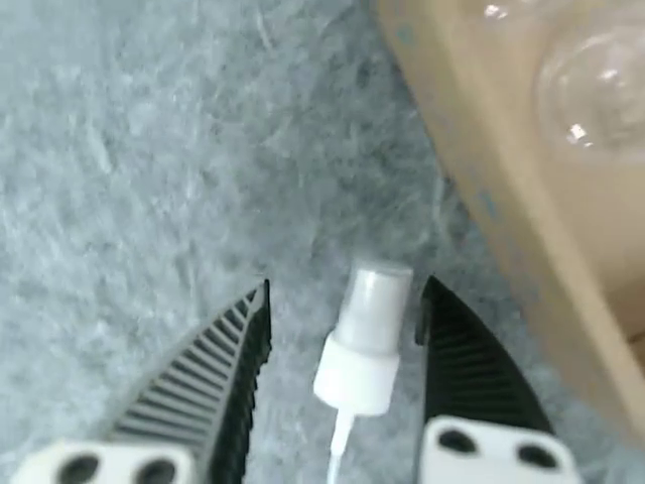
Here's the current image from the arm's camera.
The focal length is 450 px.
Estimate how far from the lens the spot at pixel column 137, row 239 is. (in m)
0.14 m

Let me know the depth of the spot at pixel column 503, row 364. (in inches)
4 in

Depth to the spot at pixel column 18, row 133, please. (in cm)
14 cm

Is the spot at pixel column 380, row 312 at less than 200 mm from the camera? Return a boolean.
True

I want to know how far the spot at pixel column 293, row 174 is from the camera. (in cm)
14 cm

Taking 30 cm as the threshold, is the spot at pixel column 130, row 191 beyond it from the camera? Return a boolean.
False

